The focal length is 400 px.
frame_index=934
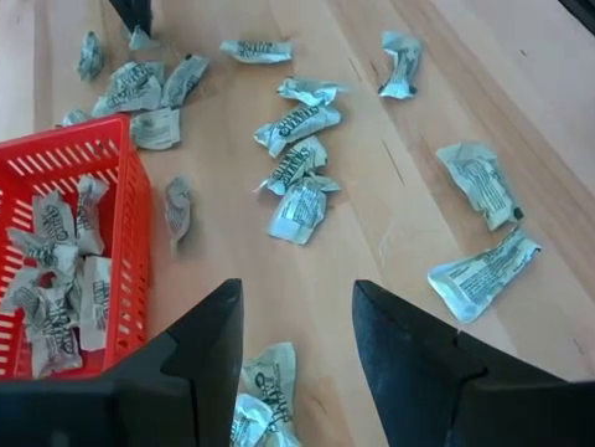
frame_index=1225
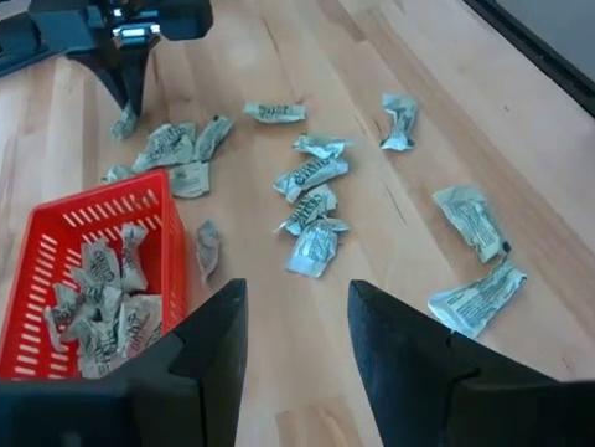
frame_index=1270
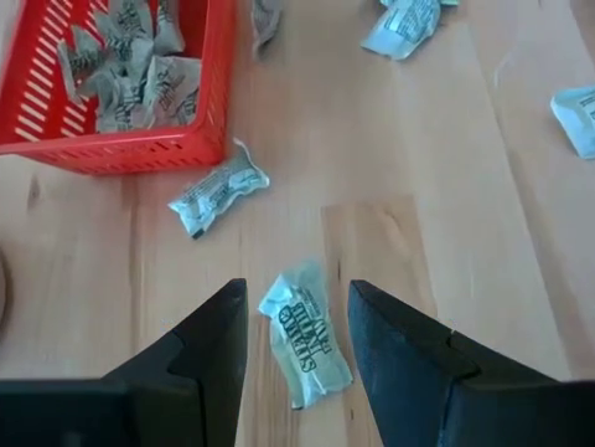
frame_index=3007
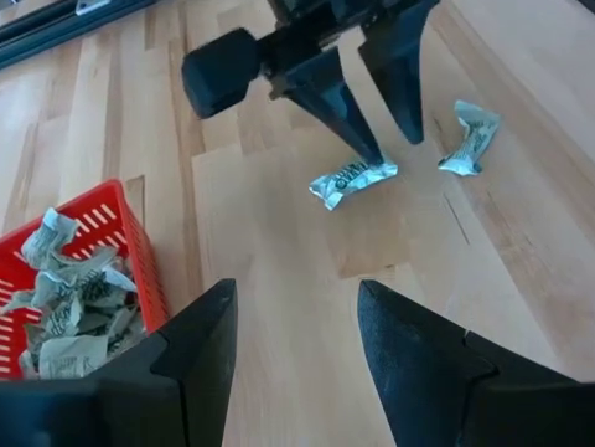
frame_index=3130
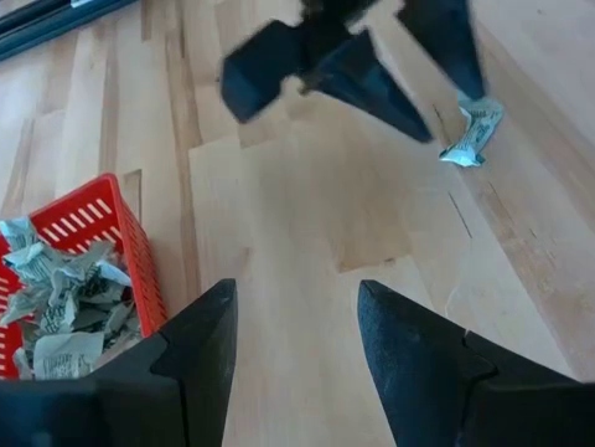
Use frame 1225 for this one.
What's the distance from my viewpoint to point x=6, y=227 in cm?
I'd say 35.7 cm.
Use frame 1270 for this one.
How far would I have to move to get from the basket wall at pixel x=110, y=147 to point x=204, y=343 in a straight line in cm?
Roughly 13.9 cm in a straight line.
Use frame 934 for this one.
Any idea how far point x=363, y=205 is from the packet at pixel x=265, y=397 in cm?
About 12.2 cm.
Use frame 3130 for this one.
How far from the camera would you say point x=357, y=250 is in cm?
Maybe 24.6 cm.
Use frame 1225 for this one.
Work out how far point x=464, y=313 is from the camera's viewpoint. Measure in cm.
It's 23.7 cm away.
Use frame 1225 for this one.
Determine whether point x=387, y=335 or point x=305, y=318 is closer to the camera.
Point x=387, y=335 is closer to the camera.
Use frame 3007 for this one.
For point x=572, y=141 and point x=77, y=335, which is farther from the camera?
Point x=572, y=141, by depth.
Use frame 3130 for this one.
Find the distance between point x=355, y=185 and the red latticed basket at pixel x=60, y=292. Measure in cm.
It's about 19.4 cm.
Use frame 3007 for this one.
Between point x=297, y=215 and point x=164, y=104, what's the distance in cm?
My estimate is 19.2 cm.
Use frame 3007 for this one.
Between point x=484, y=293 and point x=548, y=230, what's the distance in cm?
I'd say 5.2 cm.
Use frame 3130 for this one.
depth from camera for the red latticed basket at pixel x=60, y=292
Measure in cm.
Roughly 22.3 cm from the viewpoint.
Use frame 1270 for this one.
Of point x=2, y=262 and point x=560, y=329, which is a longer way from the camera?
Looks like point x=2, y=262.
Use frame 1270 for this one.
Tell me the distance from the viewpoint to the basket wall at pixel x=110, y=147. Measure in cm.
Maybe 17.6 cm.
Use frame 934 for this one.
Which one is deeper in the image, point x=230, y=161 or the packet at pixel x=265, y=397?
Probably point x=230, y=161.
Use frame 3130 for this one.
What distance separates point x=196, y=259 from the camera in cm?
It's roughly 26.8 cm from the lens.
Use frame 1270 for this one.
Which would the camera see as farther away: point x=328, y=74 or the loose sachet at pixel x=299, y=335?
Point x=328, y=74 is further.
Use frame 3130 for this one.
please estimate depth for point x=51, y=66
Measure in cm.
44.6 cm, roughly.
